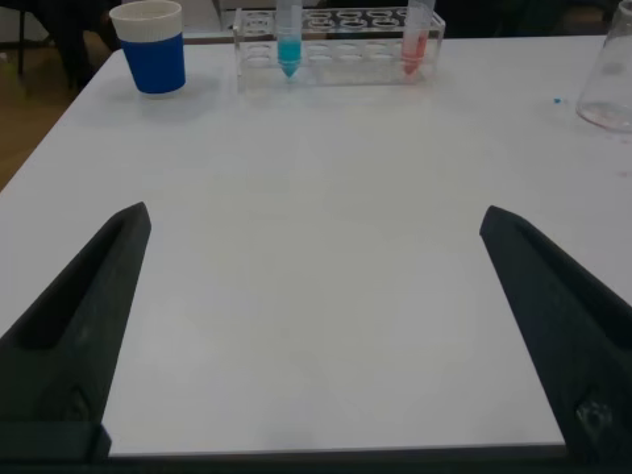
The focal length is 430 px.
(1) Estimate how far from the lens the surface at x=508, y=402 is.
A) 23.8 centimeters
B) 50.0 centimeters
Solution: A) 23.8 centimeters
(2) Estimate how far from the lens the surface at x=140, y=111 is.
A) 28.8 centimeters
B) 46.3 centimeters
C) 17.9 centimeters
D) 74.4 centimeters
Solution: B) 46.3 centimeters
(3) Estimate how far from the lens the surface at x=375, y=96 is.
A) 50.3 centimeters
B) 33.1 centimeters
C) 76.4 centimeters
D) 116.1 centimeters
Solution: A) 50.3 centimeters
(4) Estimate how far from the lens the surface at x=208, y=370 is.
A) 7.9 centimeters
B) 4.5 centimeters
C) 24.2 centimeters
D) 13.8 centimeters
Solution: C) 24.2 centimeters
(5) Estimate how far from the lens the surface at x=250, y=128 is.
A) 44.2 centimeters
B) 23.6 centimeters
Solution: A) 44.2 centimeters
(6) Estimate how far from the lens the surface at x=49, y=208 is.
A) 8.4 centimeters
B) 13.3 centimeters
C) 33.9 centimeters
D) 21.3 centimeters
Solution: C) 33.9 centimeters
